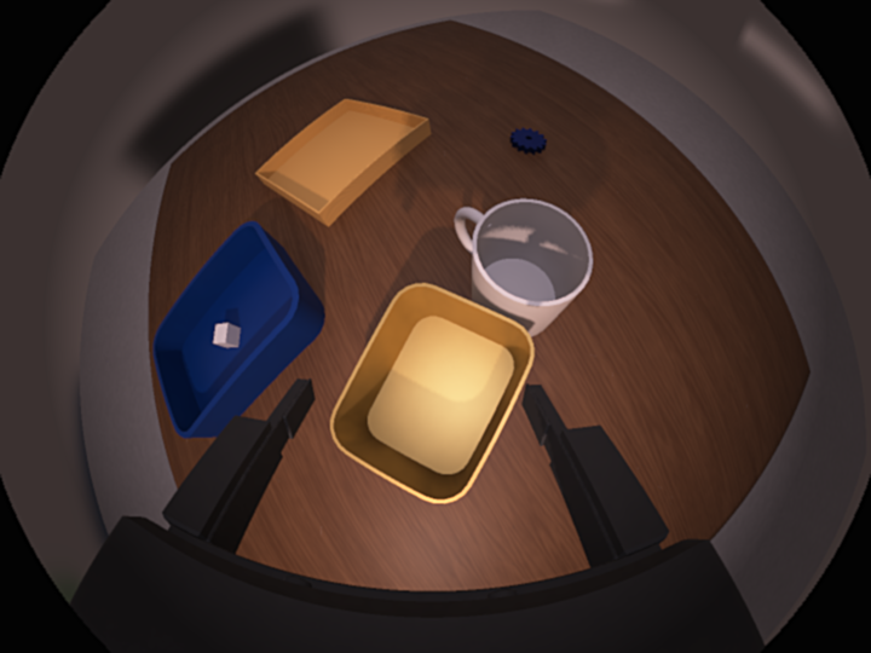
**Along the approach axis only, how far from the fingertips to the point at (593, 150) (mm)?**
304 mm.

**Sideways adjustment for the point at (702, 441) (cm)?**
Right by 32.6 cm.

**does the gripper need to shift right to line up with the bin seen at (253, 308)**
No.

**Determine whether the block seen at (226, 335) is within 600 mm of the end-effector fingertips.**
Yes.

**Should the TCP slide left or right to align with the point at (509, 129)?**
Right.

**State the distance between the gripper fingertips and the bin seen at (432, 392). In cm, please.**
15.2 cm.

